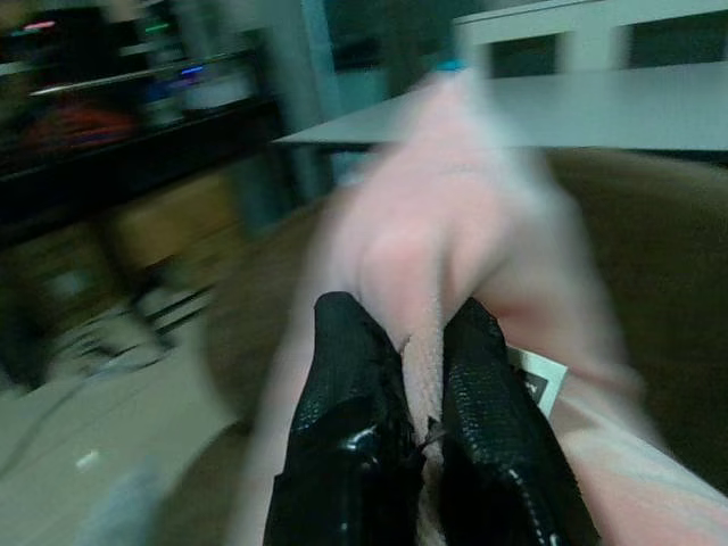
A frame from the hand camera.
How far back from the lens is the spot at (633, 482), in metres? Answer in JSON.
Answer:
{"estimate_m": 0.085}
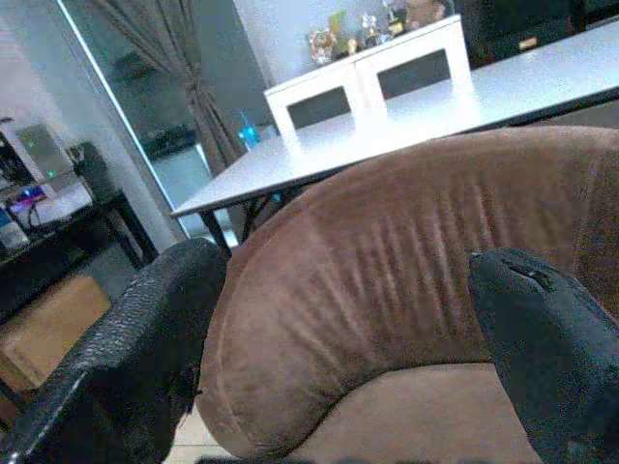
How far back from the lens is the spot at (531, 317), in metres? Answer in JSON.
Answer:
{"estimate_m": 0.074}
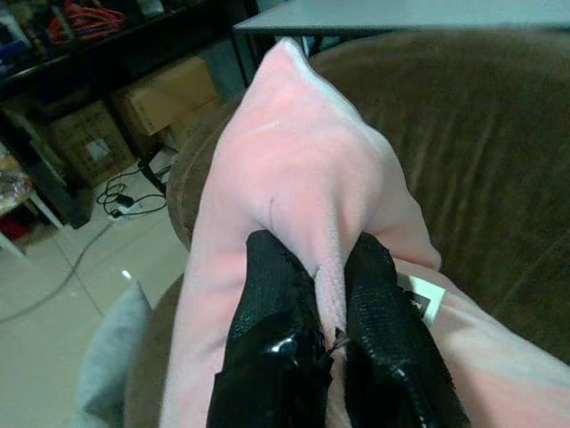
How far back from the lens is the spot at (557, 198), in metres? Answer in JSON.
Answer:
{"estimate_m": 0.379}
